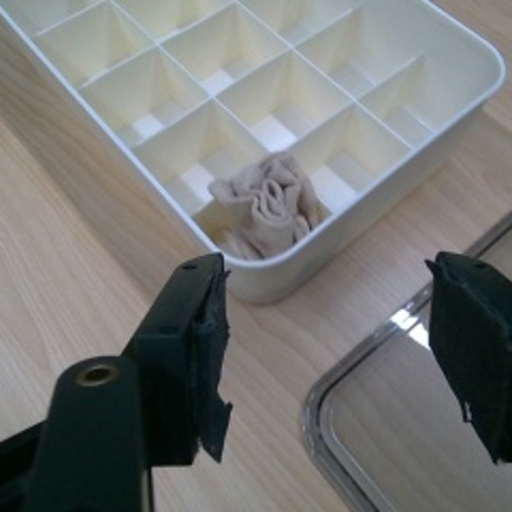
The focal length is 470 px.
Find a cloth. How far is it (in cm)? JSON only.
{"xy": [265, 197], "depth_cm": 23.3}
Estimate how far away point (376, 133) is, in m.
0.284
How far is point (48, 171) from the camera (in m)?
0.311
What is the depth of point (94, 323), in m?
0.270
